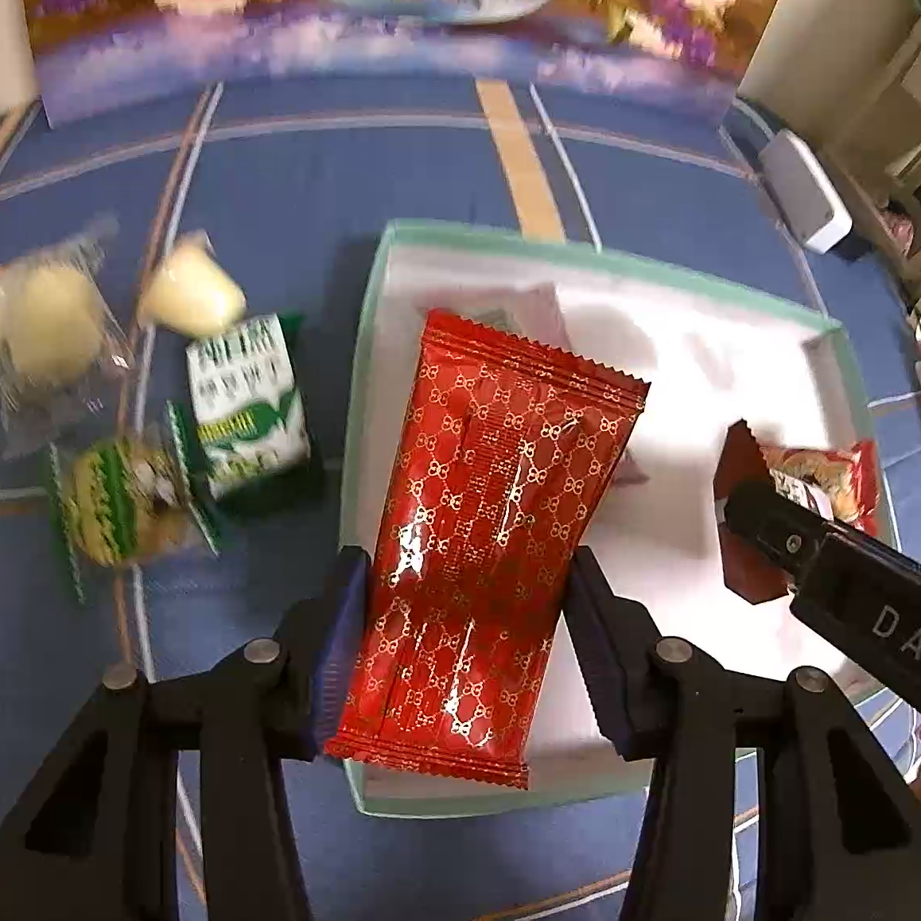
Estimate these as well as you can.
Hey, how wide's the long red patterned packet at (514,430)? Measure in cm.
roughly 4.5 centimeters

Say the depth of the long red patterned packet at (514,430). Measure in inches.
4.5 inches from the camera.

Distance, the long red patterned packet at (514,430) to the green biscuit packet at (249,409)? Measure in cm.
My estimate is 10.3 centimeters.

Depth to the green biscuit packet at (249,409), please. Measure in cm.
16.5 centimeters from the camera.

